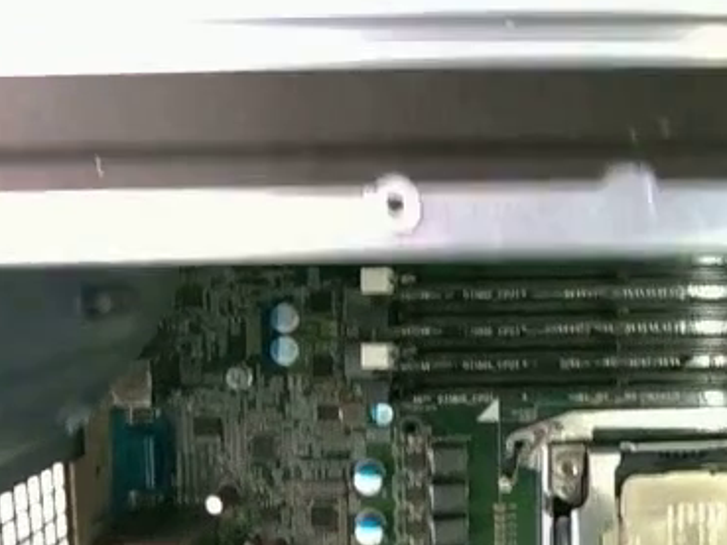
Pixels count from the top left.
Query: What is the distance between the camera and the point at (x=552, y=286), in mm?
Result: The depth is 223mm.
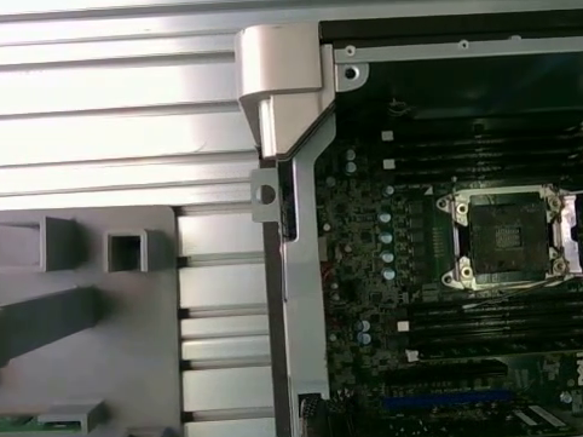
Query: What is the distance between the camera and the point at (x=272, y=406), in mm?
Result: The depth is 365mm.
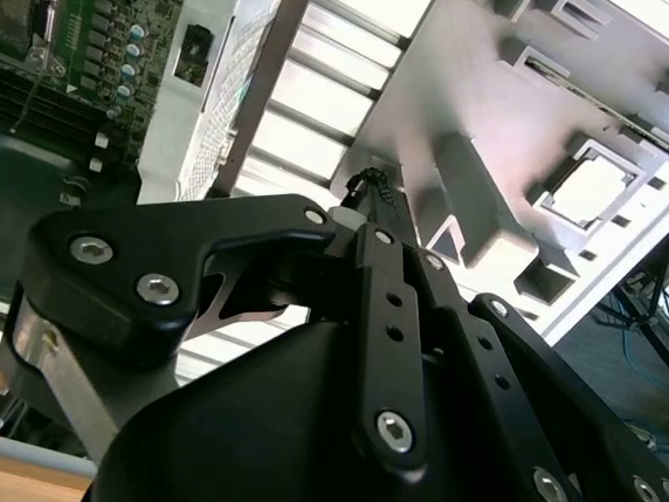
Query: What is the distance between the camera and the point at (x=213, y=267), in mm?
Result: The depth is 94mm.
